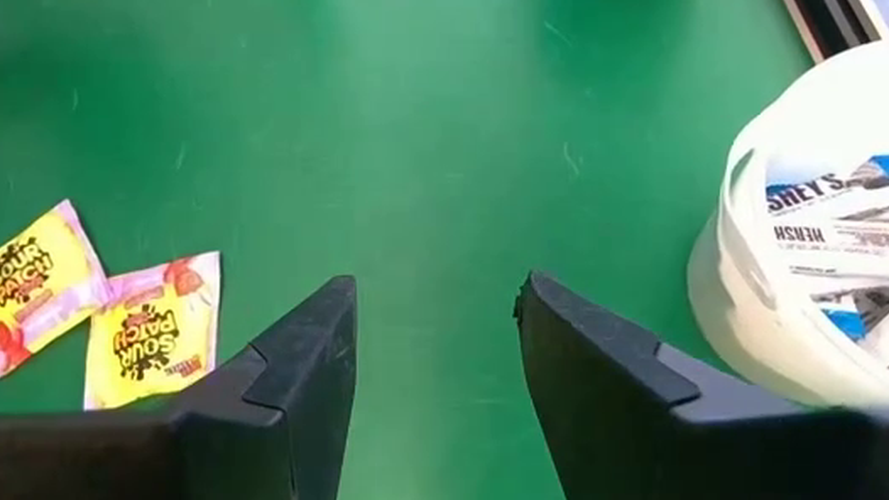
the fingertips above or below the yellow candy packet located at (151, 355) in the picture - above
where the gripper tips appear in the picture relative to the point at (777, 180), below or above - below
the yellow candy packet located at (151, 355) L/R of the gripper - left
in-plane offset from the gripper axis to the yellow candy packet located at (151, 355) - left by 14.4 centimetres; down by 13.0 centimetres
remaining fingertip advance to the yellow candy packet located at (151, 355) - 15.8 centimetres
